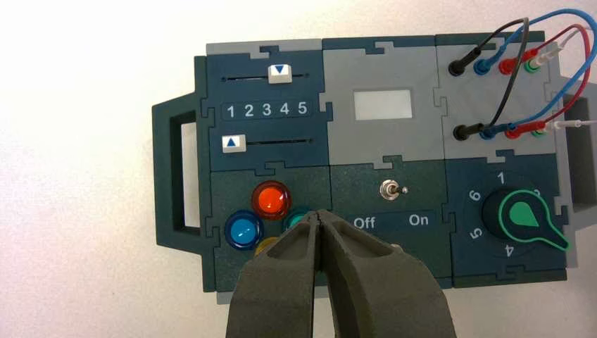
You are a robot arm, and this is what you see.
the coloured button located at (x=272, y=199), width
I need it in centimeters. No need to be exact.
3 cm.

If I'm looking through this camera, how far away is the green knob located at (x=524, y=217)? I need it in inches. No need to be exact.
9 in.

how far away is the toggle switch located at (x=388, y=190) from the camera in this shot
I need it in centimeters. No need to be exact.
26 cm.

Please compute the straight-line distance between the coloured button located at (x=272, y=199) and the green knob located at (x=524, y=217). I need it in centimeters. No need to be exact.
20 cm.

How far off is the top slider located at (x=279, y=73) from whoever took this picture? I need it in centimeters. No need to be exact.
25 cm.

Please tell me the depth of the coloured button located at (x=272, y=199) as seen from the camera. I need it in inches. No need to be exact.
10 in.

